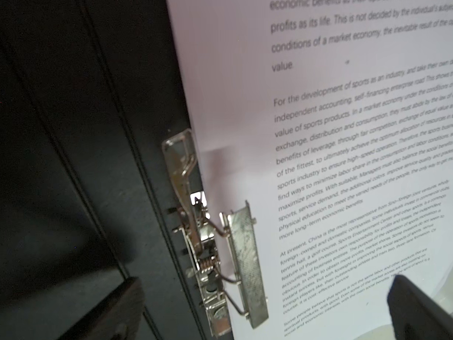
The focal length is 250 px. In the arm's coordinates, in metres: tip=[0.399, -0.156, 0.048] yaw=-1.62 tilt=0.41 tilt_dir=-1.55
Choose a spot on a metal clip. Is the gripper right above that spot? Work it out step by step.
Metal clip: pixel (238, 261)
Where the gripper would land: (246, 269)
Error right in the picture ≈ -0.003 m
Error up in the picture ≈ 0.006 m
Picture right, in the arm's axes = (cos(yaw), sin(yaw)) = (cos(-1.62), sin(-1.62)) = (-0.049, -0.999)
Picture up, in the arm's axes = (-sin(yaw), cos(yaw)) = (0.999, -0.049)
Move = error right · picture right + error up · picture up = -0.003 · (-0.049, -0.999) + 0.006 · (0.999, -0.049) = (0.006, 0.003) m
New position = tip + move = (0.399, -0.156) + (0.006, 0.003) = (0.405, -0.153) m
Length of the move = √(0.006² + 0.003²) = 0.007 m
Lined up (within 0.02 m)? 0.007 < 0.02, so yes
